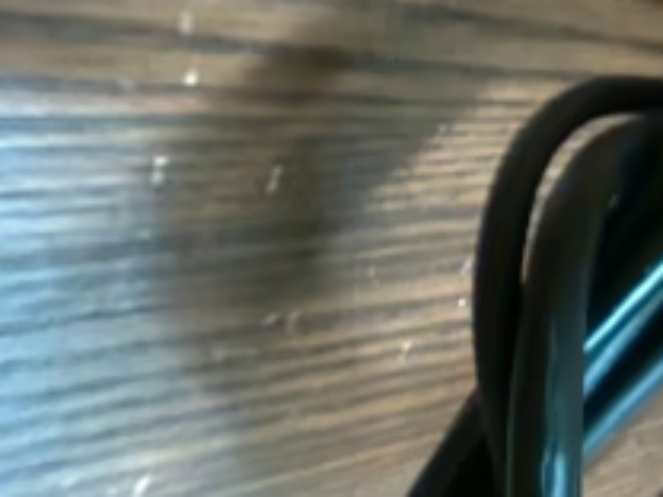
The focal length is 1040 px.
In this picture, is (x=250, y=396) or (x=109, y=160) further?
(x=250, y=396)

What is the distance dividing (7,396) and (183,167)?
3.0cm

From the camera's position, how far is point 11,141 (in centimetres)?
9.7

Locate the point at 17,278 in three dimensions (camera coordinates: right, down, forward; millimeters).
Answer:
(-28, 3, 106)

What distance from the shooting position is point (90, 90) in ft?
0.32

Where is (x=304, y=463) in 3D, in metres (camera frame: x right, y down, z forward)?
(-0.003, 0.029, 0.146)

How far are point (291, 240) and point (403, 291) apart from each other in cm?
2.1

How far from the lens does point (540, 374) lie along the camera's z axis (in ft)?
0.28

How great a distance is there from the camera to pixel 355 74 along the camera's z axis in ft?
0.36

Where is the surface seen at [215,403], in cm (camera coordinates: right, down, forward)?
(-1.3, 1.8, 13.0)

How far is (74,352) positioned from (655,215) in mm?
61

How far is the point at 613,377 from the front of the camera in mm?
93

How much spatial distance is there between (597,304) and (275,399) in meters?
0.06

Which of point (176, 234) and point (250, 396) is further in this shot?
point (250, 396)

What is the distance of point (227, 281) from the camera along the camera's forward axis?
119 millimetres

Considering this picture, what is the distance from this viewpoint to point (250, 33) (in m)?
0.10

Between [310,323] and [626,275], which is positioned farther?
[310,323]

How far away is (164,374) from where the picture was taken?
122mm

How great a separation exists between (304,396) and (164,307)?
0.03 m

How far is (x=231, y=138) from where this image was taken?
0.351 ft
